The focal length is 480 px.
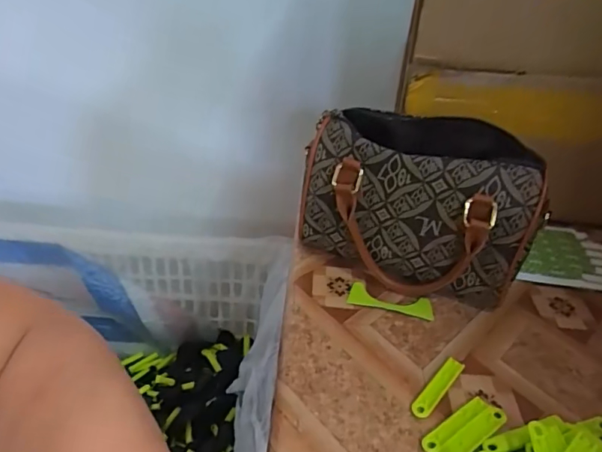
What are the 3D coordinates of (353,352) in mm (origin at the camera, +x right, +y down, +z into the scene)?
(48, 116, 436)

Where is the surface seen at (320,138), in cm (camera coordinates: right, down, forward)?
(2.0, -9.2, 50.4)

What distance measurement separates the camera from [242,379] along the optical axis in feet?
2.699

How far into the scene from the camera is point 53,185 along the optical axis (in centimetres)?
132.8

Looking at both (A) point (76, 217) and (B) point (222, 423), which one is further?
(A) point (76, 217)

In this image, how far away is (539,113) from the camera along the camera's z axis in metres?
0.590

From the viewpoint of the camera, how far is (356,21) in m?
0.731

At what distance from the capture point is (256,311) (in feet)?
3.948

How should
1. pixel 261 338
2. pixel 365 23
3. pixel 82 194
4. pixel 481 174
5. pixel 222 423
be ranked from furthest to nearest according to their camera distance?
1. pixel 82 194
2. pixel 222 423
3. pixel 261 338
4. pixel 365 23
5. pixel 481 174

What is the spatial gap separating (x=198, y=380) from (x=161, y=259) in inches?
11.73

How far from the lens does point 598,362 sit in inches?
17.91

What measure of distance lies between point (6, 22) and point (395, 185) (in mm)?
1081

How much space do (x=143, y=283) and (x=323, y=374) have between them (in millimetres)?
841

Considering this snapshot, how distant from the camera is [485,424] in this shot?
0.379m

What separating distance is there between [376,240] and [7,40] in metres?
1.083

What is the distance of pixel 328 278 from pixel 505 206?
0.639 feet

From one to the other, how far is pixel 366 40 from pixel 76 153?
0.866 metres

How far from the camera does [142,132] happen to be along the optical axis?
122.4 centimetres

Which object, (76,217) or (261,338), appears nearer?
(261,338)

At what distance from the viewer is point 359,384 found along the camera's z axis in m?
0.406

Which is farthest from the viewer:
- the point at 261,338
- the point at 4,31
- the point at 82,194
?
the point at 82,194

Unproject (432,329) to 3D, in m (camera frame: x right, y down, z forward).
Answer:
(0.130, 0.103, 0.470)

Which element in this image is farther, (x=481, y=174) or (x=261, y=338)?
(x=261, y=338)
